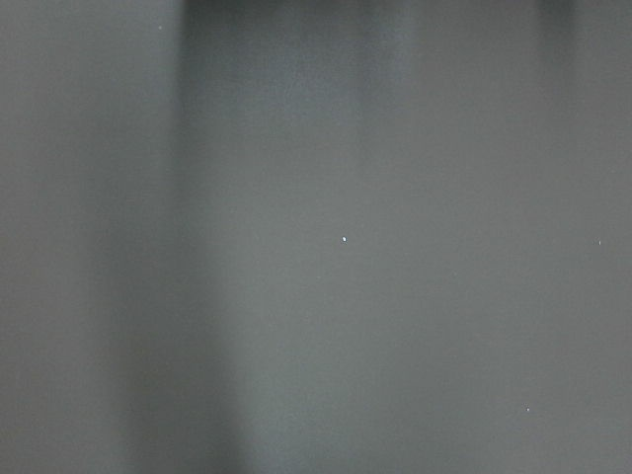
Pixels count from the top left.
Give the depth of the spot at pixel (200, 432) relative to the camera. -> 372 mm.
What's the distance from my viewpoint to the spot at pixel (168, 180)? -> 366 mm.
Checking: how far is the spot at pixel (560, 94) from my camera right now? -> 397 mm.
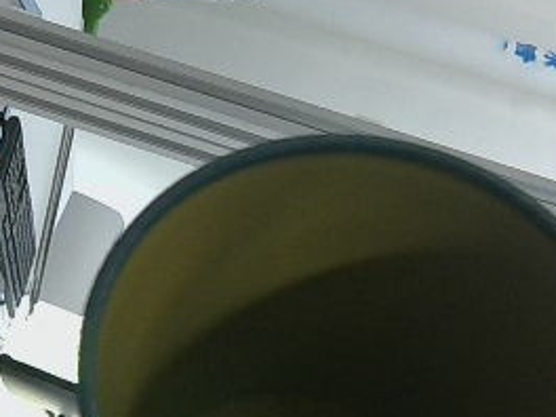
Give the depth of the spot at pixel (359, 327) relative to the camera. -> 177 mm.
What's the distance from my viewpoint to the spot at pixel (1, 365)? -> 1153 mm.
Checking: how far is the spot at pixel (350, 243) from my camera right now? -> 159 mm.
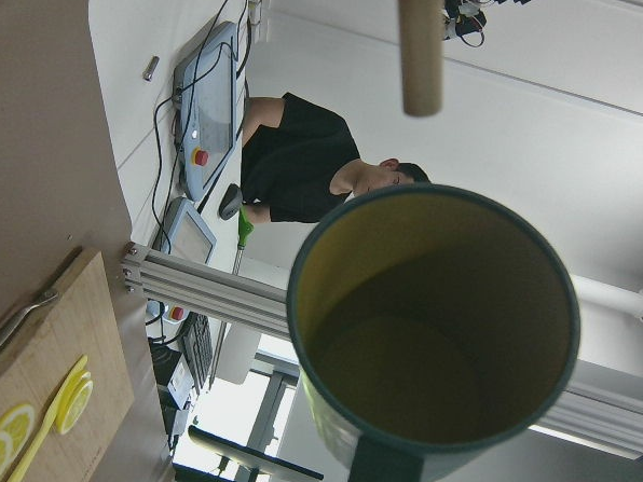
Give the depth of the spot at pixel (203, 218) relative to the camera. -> 1175 mm.
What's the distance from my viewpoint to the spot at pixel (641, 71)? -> 2180 mm.
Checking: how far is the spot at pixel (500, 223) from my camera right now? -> 137 mm.
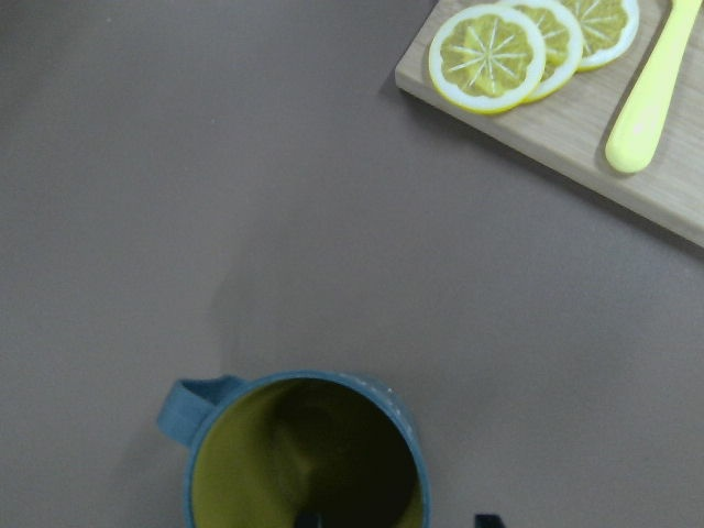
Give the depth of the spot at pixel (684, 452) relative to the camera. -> 242 mm.
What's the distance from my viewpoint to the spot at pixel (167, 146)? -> 301 mm.
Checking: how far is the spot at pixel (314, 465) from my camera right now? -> 253 mm.
